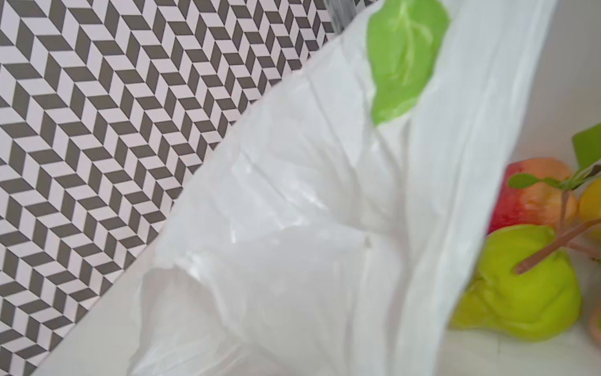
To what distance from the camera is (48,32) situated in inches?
17.62

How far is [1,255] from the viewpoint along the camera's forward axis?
0.436 metres

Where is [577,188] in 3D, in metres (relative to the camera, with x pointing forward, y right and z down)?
(0.292, 0.182, 0.002)

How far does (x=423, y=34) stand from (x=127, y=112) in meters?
0.515

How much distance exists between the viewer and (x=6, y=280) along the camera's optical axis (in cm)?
44.3

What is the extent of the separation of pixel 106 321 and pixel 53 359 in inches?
3.44

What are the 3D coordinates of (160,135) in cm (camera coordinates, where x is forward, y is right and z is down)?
(56.2, -20.8, -7.0)

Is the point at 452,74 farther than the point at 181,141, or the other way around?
the point at 181,141

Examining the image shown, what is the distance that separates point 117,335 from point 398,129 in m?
0.445

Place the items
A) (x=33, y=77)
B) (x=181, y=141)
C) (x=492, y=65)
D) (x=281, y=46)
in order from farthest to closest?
(x=281, y=46) > (x=181, y=141) > (x=33, y=77) > (x=492, y=65)

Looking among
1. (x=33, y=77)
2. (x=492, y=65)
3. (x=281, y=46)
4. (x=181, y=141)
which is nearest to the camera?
(x=492, y=65)

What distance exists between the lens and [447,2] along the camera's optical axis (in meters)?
0.090

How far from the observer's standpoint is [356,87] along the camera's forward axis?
0.321 ft

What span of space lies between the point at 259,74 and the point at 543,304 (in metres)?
0.526

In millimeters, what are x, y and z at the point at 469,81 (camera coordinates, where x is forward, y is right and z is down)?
(85, 32, -19)

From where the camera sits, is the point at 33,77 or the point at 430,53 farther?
the point at 33,77

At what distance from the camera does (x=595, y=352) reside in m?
0.242

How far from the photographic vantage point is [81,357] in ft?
1.358

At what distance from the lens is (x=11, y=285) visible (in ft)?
1.470

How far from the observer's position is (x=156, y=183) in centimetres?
56.7

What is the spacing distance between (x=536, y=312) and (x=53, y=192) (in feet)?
1.705

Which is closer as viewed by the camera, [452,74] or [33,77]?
[452,74]

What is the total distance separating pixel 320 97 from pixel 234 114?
0.558 meters
